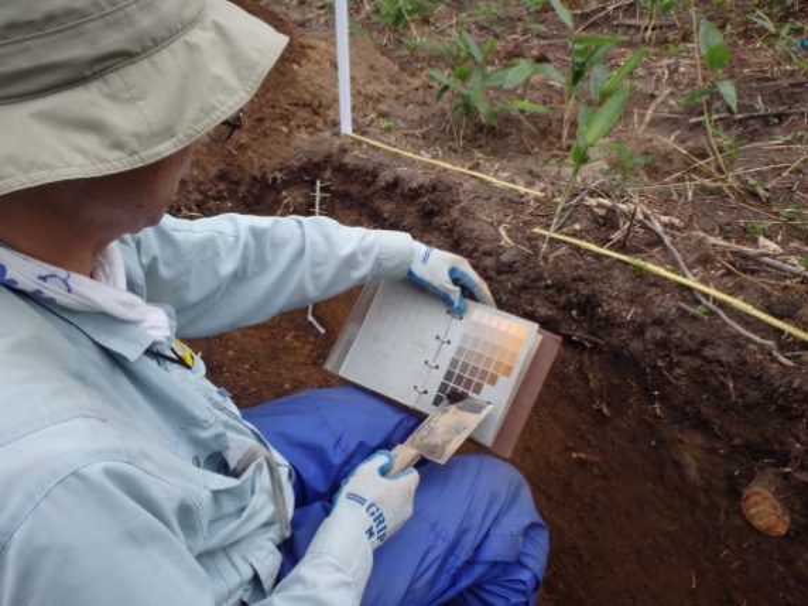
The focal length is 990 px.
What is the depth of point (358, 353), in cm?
138.4
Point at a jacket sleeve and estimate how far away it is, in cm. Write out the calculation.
Pixel: (254, 266)
Endpoints: (127, 277), (410, 254)
Span in the image = √((410 - 127)² + (277 - 254)²) = 284 px
Real span ≈ 35.6 cm
Distance from the camera = focal length × real span / span in the image = 990 × 35.6 / 284 = 124.1 cm
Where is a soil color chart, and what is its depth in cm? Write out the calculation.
Pixel: (435, 351)
Endpoints: (342, 331), (526, 370)
Span in the image = √((526 - 342)² + (370 - 331)²) = 188 px
Real span ≈ 25.6 cm
Distance from the camera = focal length × real span / span in the image = 990 × 25.6 / 188 = 134.8 cm
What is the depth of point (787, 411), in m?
1.304
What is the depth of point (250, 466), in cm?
106.7
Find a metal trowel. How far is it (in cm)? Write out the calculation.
Pixel: (440, 434)
Endpoints: (384, 475), (488, 403)
Span in the image = √((488 - 384)² + (475 - 403)²) = 126 px
Real span ≈ 15.8 cm
Distance from the camera = focal length × real span / span in the image = 990 × 15.8 / 126 = 124.1 cm
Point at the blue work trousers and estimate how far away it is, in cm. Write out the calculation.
Pixel: (444, 524)
Endpoints: (249, 408), (537, 586)
Span in the image = √((537 - 249)² + (586 - 408)²) = 339 px
Real span ≈ 42.3 cm
Distance from the camera = focal length × real span / span in the image = 990 × 42.3 / 339 = 123.5 cm
